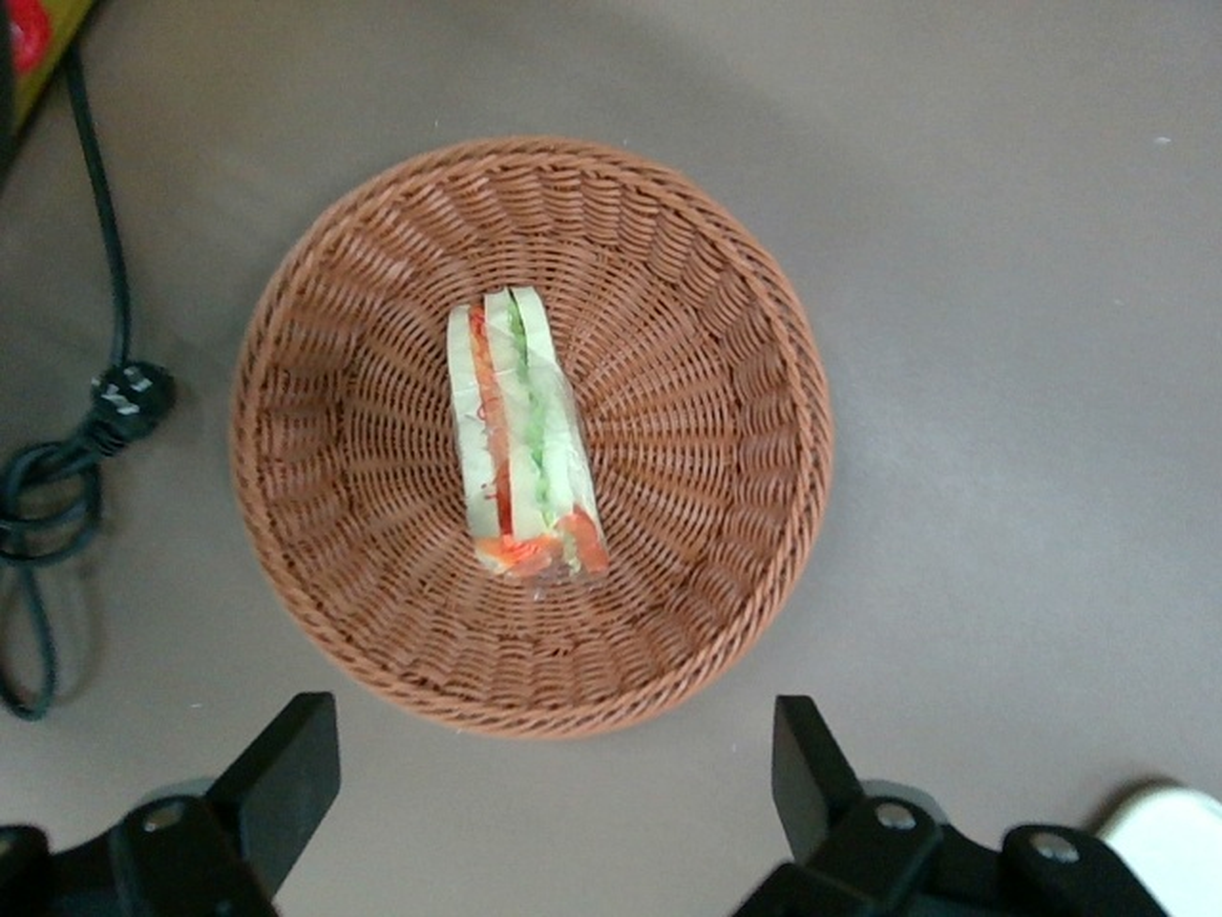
(1) From this photo, how wide is the sandwich located at x=520, y=461 in cm?
Solution: roughly 5.3 cm
(2) Work out how far the sandwich located at x=520, y=461 is from the camera's viewpoint. Report lengths in cm.
Solution: roughly 30.4 cm
(3) In the real world, how wide is the round reddish-brown basket located at x=766, y=344 in cm?
Solution: roughly 29.3 cm
(4) depth of the round reddish-brown basket located at x=766, y=344
Report lengths in cm.
Solution: roughly 35.8 cm
